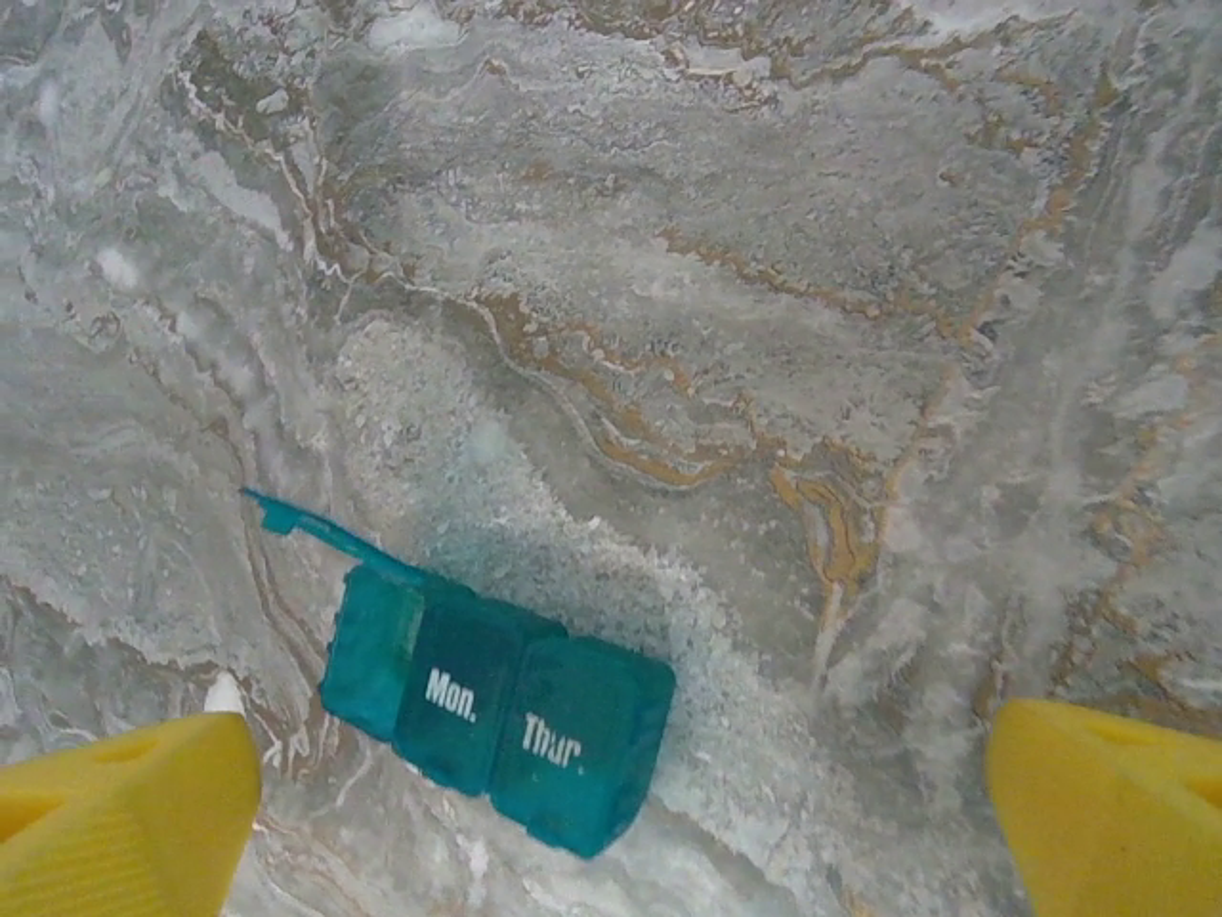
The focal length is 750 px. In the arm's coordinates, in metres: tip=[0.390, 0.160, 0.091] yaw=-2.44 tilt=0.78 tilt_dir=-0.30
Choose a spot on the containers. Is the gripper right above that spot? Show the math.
Containers: at (501, 713)
Where the gripper would land: (783, 682)
Gap right in the image ≈ -0.055 m
Gap up in the image ≈ -0.006 m
Image right, in the arm's axes = (cos(yaw), sin(yaw)) = (cos(-2.44), sin(-2.44)) = (-0.764, -0.645)
Image up, in the arm's axes = (-sin(yaw), cos(yaw)) = (0.645, -0.764)
Move = gap right · image right + gap up · image up = -0.055 · (-0.764, -0.645) + (-0.006) · (0.645, -0.764) = (0.038, 0.040) m
New position = tip + move = (0.390, 0.160) + (0.038, 0.040) = (0.428, 0.200) m
Length of the move = √(0.038² + 0.040²) = 0.055 m
Lined up (within 0.02 m)? 0.055 ≥ 0.02, so no
